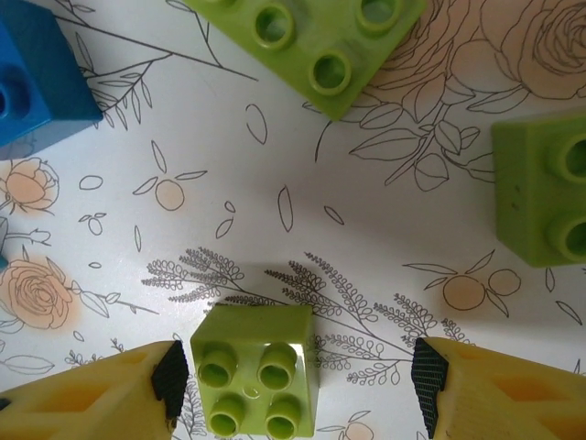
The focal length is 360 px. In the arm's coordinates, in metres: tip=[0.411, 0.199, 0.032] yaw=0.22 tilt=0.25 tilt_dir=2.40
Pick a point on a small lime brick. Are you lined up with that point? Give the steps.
Small lime brick: at (256, 376)
Going straight down, the gripper lands at: (300, 356)
Gap right in the image ≈ -0.012 m
Gap up in the image ≈ -0.007 m
Image right, in the arm's axes = (cos(yaw), sin(yaw)) = (cos(0.22), sin(0.22)) = (0.976, 0.218)
Image up, in the arm's axes = (-sin(yaw), cos(yaw)) = (-0.218, 0.976)
Move = gap right × image right + gap up × image up = -0.012 × (0.976, 0.218) + (-0.007) × (-0.218, 0.976) = (-0.010, -0.009) m
Target = tip + move = (0.411, 0.199) + (-0.010, -0.009) = (0.401, 0.190) m
Length of the move = √((-0.010)² + (-0.009)²) = 0.013 m
Lined up (within 0.02 m)? 0.013 < 0.02, so yes
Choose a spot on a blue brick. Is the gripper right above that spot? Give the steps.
Blue brick: at (37, 82)
Going straight down, the gripper lands at: (300, 356)
Gap right in the image ≈ -0.061 m
Gap up in the image ≈ 0.069 m
Image right, in the arm's axes = (cos(yaw), sin(yaw)) = (cos(0.22), sin(0.22)) = (0.976, 0.218)
Image up, in the arm's axes = (-sin(yaw), cos(yaw)) = (-0.218, 0.976)
Move = gap right × image right + gap up × image up = -0.061 × (0.976, 0.218) + 0.069 × (-0.218, 0.976) = (-0.075, 0.054) m
Target = tip + move = (0.411, 0.199) + (-0.075, 0.054) = (0.336, 0.253) m
Length of the move = √((-0.075)² + 0.054²) = 0.092 m
Lined up (within 0.02 m)? 0.092 ≥ 0.02, so no
